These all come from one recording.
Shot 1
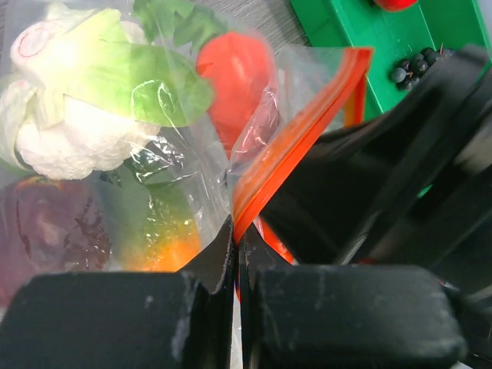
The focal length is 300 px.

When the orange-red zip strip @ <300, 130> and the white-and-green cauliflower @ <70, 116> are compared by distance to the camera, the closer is the orange-red zip strip.
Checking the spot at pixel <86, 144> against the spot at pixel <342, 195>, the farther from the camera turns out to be the spot at pixel <86, 144>.
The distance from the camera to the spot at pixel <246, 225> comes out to 4.8 inches.
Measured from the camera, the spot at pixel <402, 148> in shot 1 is 3.7 inches away.
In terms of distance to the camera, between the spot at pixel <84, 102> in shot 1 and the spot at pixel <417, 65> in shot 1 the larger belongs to the spot at pixel <417, 65> in shot 1.
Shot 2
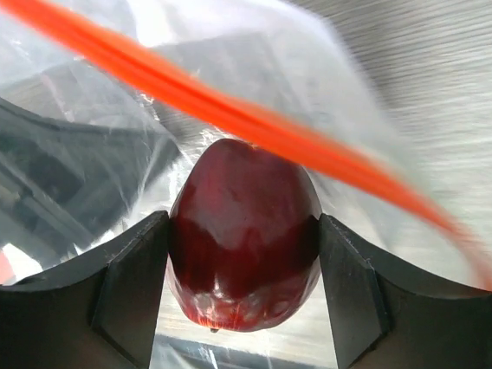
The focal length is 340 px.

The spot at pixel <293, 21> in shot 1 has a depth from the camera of 13.2 inches.
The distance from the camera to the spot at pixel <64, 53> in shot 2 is 9.7 inches.
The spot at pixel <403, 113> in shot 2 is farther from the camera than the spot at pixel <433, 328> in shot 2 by 4.7 inches.
